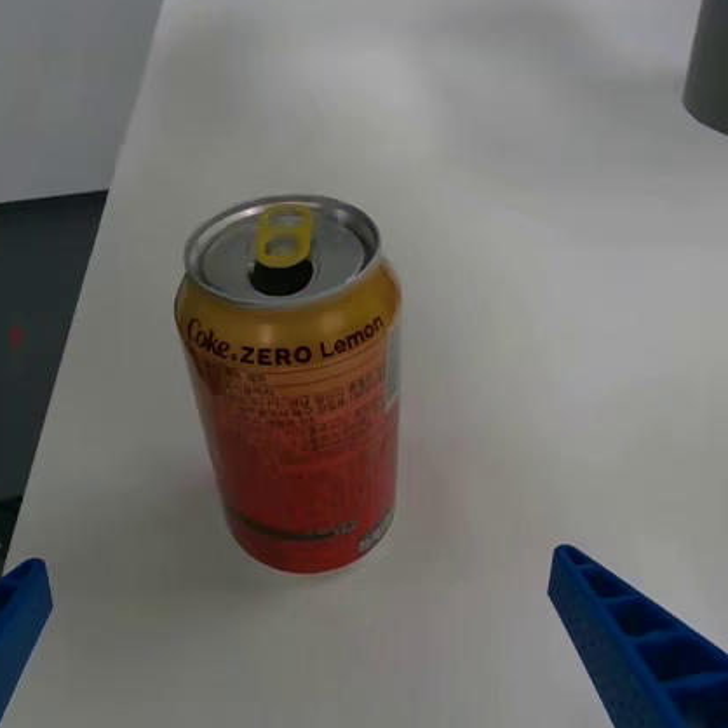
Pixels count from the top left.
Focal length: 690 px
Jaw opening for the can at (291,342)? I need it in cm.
Just about 6 centimetres.
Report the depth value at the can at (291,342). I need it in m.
Maybe 0.17 metres.
